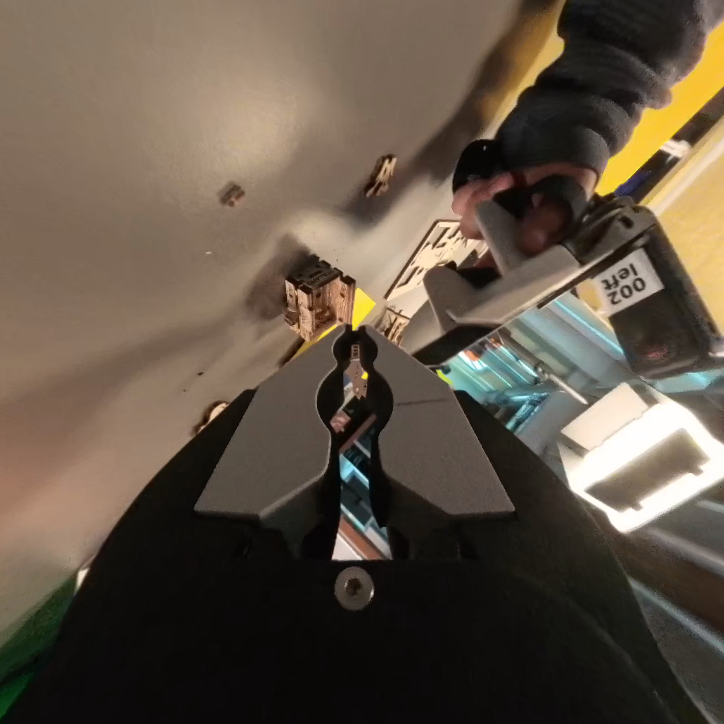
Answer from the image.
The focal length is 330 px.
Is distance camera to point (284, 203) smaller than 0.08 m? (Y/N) N
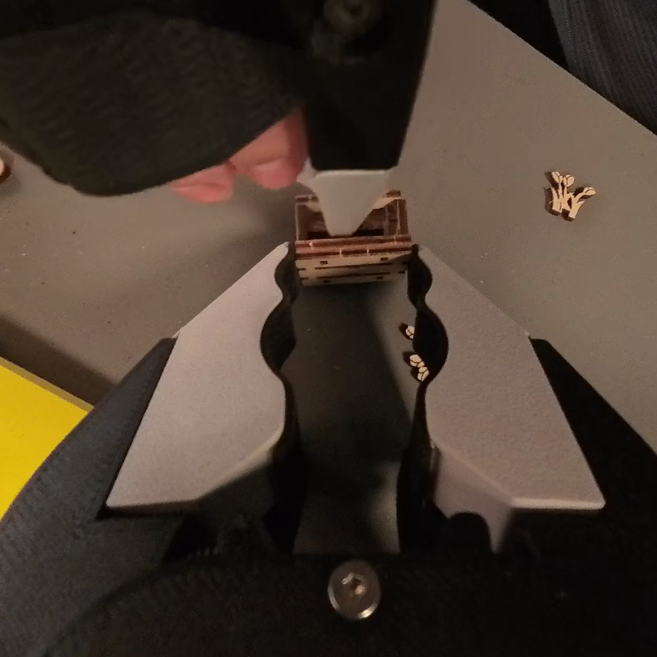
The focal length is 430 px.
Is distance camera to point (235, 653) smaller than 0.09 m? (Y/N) Y
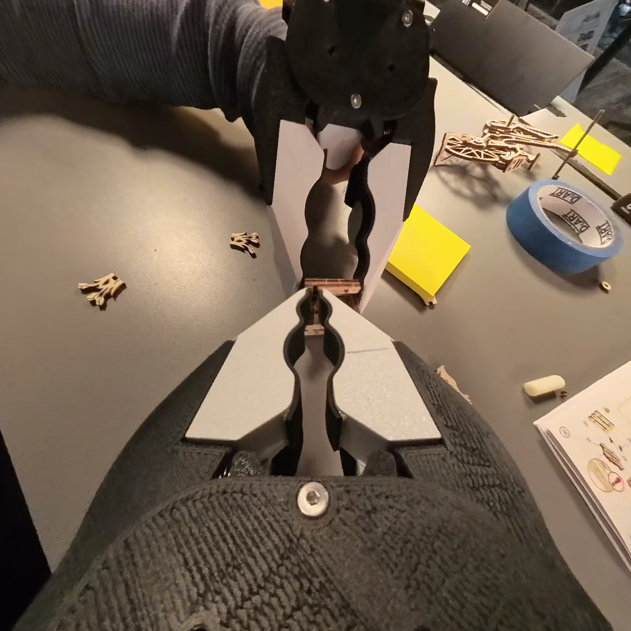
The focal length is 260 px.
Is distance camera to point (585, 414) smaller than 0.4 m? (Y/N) Y
